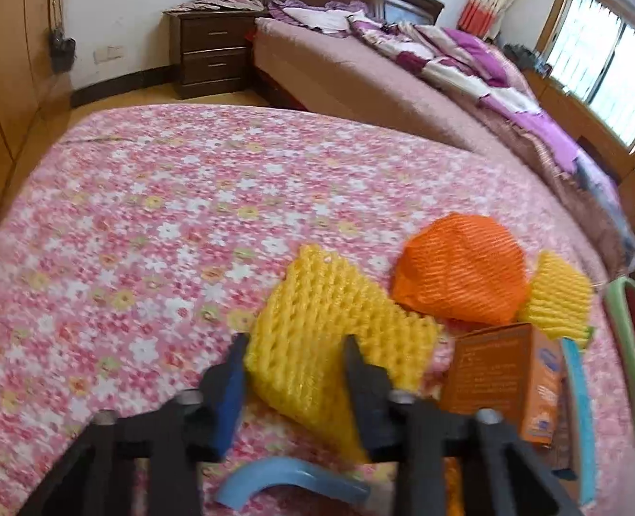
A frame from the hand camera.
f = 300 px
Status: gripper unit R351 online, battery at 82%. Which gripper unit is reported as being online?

The unit reported as online is R351.

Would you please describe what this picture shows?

The picture shows a bedroom in which a black gripper reaches over a pink floral cloth holding yellow and orange netted items, a small carton and a curved blue object, with a bed and a dark nightstand behind.

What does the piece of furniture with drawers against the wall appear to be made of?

It appears to be made of dark wood.

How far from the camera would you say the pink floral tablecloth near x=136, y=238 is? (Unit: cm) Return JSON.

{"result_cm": 14.1}

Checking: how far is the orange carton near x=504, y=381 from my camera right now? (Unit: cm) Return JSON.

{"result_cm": 9.0}

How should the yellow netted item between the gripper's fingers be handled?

It should be grasped gently, as it looks soft and could be crushed or slip under a hard grip.

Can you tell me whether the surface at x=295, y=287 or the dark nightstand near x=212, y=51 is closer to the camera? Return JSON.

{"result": "surface at x=295, y=287"}

